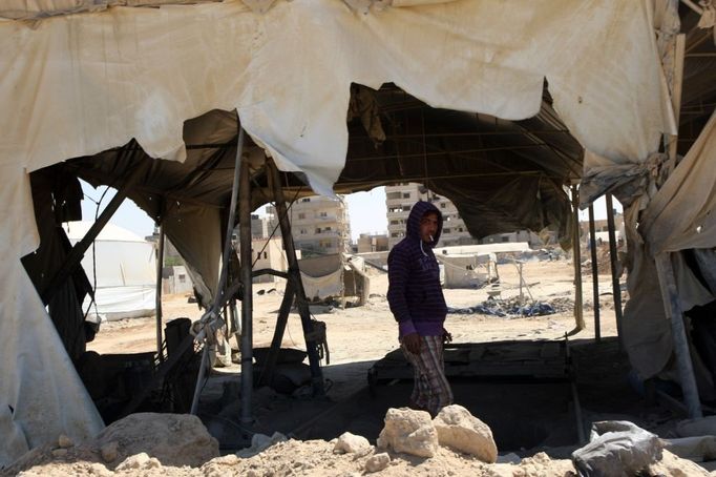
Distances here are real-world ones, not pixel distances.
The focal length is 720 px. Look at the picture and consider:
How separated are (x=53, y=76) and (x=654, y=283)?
463 cm

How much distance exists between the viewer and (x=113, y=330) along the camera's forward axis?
66.5 ft

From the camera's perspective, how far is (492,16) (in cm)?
475

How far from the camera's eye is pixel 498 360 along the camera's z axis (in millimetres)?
7500

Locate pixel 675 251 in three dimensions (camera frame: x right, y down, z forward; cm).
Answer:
(212, 9, 479)

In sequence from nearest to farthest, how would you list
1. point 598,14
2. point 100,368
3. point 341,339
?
point 598,14, point 100,368, point 341,339

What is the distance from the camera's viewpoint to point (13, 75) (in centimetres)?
514

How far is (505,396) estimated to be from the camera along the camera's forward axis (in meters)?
6.74

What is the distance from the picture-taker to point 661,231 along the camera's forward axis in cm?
475

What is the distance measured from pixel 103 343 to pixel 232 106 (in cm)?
1407

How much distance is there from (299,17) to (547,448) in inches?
130

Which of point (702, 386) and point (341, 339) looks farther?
point (341, 339)

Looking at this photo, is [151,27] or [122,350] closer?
[151,27]

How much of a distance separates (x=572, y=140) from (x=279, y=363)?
4.31m

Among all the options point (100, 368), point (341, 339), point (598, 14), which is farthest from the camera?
point (341, 339)

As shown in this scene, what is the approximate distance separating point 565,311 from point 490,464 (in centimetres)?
1512

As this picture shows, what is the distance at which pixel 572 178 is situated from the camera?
35.9 ft

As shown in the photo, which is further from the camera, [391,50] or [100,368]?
[100,368]

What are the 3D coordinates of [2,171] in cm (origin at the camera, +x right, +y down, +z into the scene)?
(-253, -47, 511)

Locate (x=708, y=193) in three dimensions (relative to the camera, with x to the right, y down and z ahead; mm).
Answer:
(2245, -286, 4609)

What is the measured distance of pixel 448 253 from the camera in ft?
101

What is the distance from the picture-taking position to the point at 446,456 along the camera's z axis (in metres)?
3.47

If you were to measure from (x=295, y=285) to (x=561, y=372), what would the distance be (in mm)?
2676
